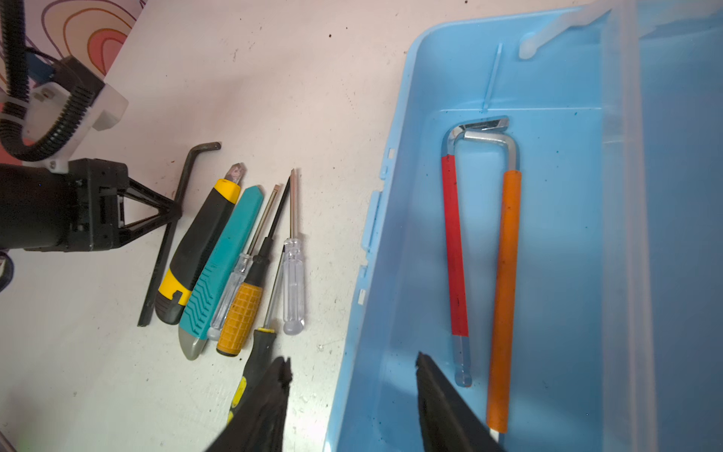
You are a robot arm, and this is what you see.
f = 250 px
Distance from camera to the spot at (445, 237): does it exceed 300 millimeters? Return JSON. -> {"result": false}
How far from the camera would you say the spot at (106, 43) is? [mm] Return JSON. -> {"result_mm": 508}
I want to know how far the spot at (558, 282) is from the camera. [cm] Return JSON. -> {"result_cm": 16.5}
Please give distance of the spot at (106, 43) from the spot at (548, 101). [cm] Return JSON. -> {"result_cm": 75.5}
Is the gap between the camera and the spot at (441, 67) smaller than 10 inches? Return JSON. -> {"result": true}
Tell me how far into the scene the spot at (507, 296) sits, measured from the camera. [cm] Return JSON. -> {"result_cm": 16.4}
